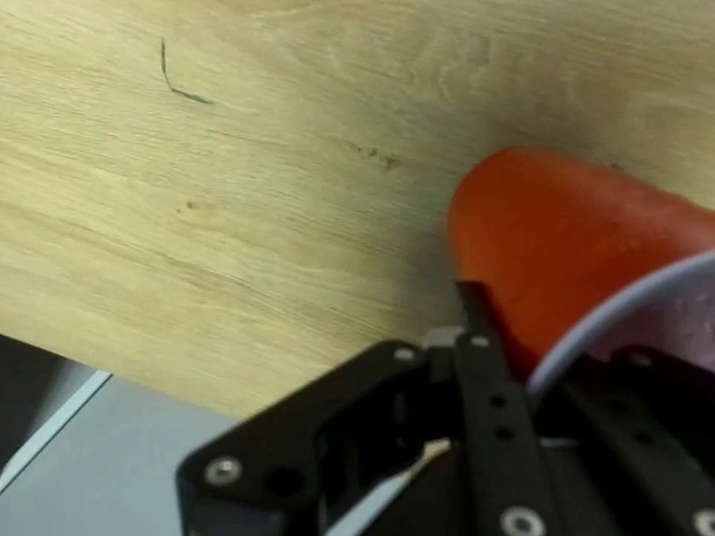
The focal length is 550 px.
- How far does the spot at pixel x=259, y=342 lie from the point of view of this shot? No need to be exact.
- ~39 cm
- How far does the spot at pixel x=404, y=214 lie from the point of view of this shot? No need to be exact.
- ~30 cm
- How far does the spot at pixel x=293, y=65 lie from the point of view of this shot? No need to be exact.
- ~28 cm
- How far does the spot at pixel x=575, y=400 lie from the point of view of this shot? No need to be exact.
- ~10 cm
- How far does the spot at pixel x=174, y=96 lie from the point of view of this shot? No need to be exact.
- ~31 cm
